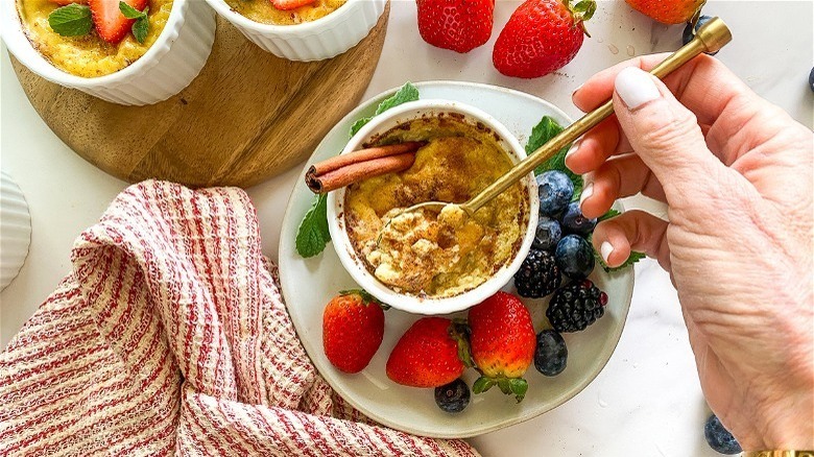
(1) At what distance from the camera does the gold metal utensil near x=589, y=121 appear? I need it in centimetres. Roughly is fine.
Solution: 50 cm
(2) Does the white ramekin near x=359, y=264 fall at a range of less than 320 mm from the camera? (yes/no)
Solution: No
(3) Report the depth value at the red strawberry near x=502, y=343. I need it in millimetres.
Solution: 534 mm
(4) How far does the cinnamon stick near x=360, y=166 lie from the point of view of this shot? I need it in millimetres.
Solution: 530 mm
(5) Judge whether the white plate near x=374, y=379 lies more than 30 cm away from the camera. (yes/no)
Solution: Yes
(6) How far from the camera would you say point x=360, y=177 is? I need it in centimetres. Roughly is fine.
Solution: 53 cm
